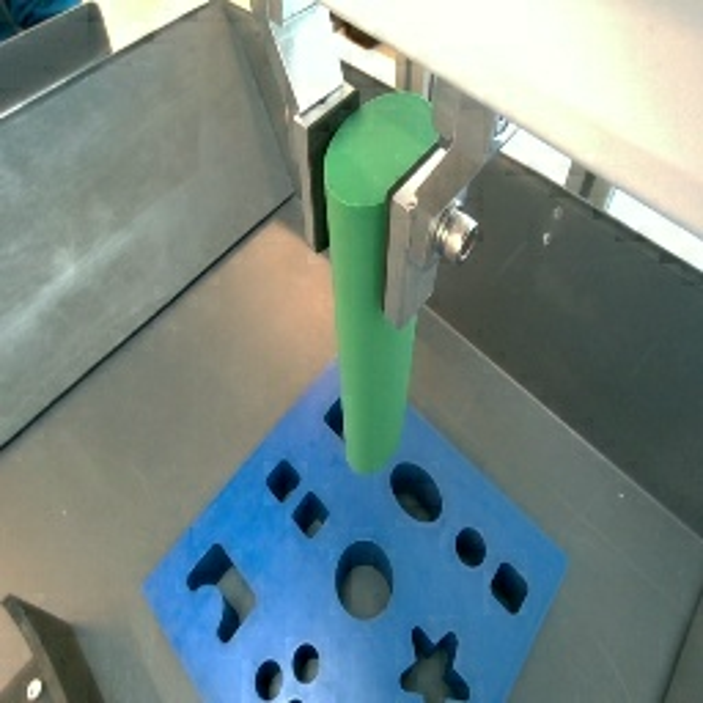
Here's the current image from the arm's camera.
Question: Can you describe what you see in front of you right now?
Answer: I'm holding a long green peg upright between two metal gripper fingers. Below it is a blue board with cutouts of various shapes, including ovals, a star and a curved shape. The board lies on a grey surface with dark grey panels rising around it.

Question: Estimate the camera's range to the peg located at (372, 333).
Answer: Approximately 150 millimetres.

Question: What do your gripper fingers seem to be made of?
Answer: Metal

Question: So how far away from us is the surface at (278, 556) in this picture?
Answer: Estimated at 328 millimetres.

Question: Depth comparison between the surface at (100, 67) and the surface at (254, 130): which is farther?
Answer: The surface at (254, 130) is further away.

Question: how far away is the surface at (608, 646) from the camera in this shot
Answer: 335 millimetres.

